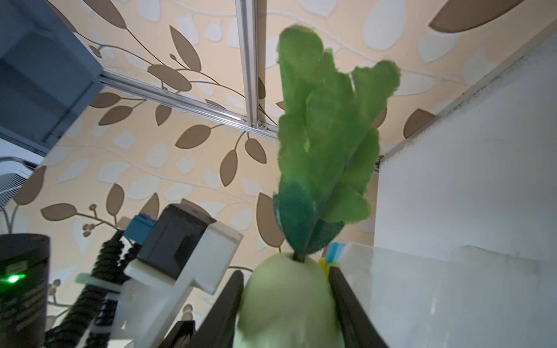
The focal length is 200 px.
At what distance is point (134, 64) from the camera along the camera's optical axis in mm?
578

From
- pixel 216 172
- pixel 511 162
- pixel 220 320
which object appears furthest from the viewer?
pixel 216 172

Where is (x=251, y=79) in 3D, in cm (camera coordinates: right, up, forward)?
(-8.1, 19.9, 46.1)

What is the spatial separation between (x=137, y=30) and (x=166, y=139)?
0.885 ft

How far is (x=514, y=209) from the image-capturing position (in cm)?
23.0

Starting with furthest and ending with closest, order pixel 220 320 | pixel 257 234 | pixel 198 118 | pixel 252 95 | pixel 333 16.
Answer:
1. pixel 198 118
2. pixel 257 234
3. pixel 252 95
4. pixel 333 16
5. pixel 220 320

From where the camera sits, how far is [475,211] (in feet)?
0.900

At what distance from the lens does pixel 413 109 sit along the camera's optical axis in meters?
0.437

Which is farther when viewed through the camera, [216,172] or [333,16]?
[216,172]

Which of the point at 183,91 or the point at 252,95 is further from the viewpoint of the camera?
the point at 183,91

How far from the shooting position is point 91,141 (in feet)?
1.929

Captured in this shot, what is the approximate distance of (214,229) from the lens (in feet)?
0.390

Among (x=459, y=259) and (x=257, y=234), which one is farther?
(x=257, y=234)

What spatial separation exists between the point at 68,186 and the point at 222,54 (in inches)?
21.41

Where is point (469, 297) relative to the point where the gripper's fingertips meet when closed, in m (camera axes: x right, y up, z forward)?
(0.239, -0.106, 0.159)

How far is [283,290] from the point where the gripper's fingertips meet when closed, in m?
0.022

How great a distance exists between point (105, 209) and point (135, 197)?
0.073 meters

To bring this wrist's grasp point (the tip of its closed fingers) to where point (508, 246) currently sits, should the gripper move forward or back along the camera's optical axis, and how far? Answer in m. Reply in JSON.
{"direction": "forward", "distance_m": 0.132}

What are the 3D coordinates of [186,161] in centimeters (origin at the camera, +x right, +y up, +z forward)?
(-30.4, 2.4, 60.1)

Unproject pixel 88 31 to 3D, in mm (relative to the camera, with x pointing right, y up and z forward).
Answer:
(-523, 340, 516)

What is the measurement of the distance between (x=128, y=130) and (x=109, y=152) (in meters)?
0.084

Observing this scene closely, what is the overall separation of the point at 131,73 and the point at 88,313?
0.726m

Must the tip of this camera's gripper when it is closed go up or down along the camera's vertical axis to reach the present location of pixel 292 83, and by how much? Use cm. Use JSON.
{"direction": "up", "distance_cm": 8.6}

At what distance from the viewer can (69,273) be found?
46.8 centimetres

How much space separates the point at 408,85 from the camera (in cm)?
39.4

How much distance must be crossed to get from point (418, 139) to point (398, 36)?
22.1cm

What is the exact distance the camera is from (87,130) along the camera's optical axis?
1.966ft
